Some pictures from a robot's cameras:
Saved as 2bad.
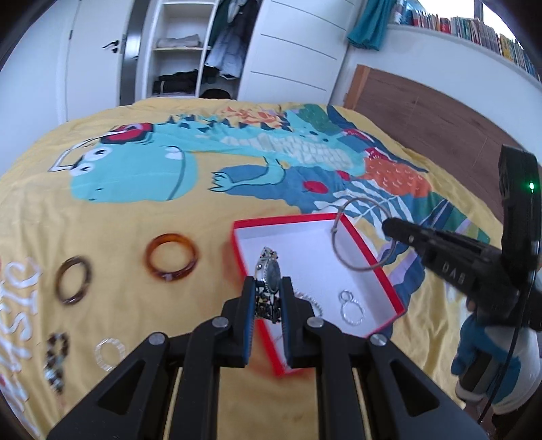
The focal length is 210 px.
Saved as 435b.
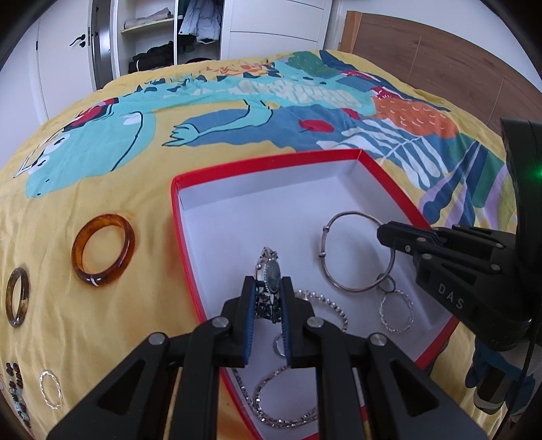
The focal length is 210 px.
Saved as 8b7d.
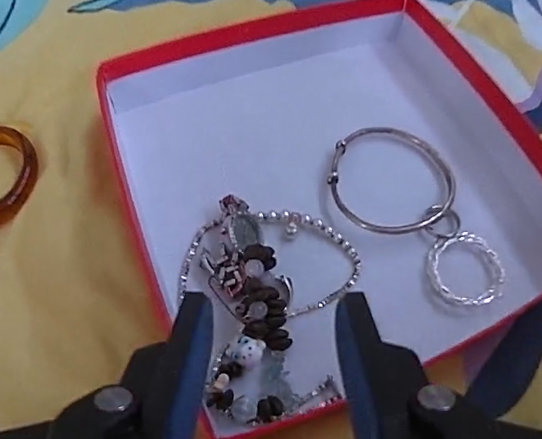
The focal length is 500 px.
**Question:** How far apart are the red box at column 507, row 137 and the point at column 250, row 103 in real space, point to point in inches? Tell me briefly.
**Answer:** ~5.9 inches

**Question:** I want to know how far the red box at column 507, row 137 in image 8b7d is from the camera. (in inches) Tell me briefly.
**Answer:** Around 9.8 inches.

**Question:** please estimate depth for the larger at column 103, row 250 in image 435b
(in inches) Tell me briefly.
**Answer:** That's 5.8 inches.

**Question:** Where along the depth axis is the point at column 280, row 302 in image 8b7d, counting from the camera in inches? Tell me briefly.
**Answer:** Close to 8.6 inches.

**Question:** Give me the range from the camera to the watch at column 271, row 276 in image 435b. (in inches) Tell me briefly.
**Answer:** Around 4.7 inches.

